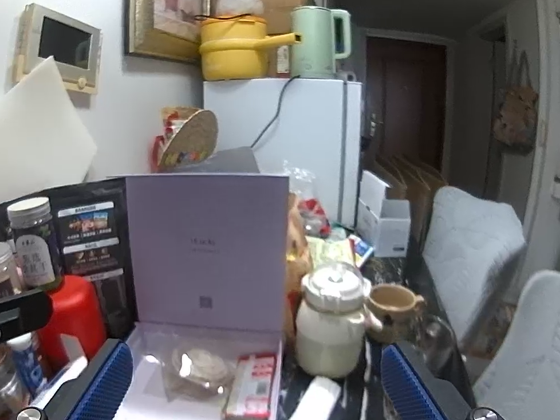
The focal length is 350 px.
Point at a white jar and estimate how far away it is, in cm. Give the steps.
Pixel: (332, 319)
Edges: (297, 315), (367, 324)
Span in the image = √((367 - 297)² + (324 - 315)²) = 71 px
Actual span ≈ 9.5 cm
Depth = focal length · actual span / span in the image = 350 · 9.5 / 71 = 46.8 cm
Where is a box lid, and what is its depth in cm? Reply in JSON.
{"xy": [208, 236], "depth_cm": 46.9}
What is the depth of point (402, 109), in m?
3.42
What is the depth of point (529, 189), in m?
1.51
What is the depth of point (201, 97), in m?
1.25
